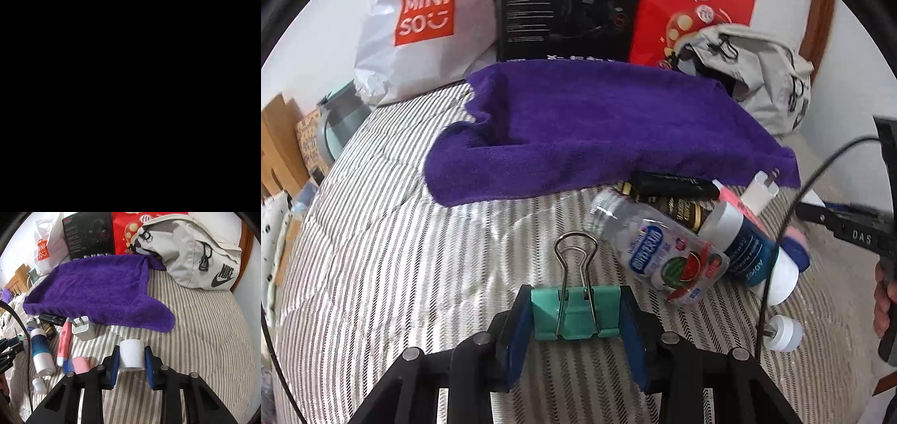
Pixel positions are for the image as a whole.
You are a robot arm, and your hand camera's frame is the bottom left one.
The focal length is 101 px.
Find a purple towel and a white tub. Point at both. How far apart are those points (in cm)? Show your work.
Purple towel: at (97, 290), depth ≈ 19.7 cm
White tub: at (131, 357), depth ≈ 9.5 cm
Offset across the image ≈ 12.6 cm
Depth offset = 19.7 − 9.5 = 10.2 cm
Total distance = √(offset across the image² + depth offset²) = √(12.6² + 10.2²) = 16.2 cm
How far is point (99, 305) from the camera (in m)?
0.129
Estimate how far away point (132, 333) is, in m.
0.146
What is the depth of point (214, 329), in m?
0.146
